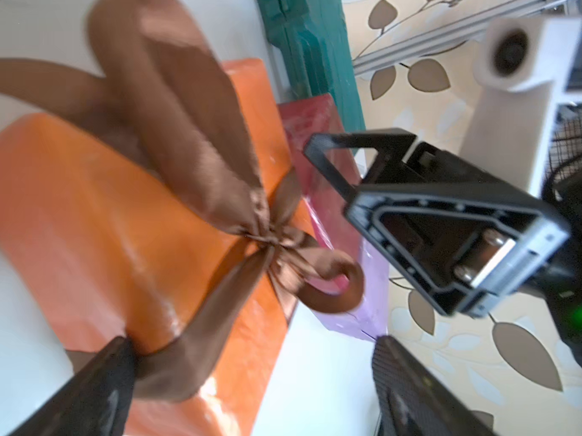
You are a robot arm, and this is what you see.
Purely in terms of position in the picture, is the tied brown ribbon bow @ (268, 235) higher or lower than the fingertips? In the picture, the tied brown ribbon bow @ (268, 235) appears higher than the fingertips.
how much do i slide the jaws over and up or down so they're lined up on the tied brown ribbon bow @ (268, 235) 0.7 centimeters right and 0.3 centimeters up.
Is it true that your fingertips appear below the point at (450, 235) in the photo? Yes.
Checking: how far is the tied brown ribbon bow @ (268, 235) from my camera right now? 14.5 centimeters, roughly.
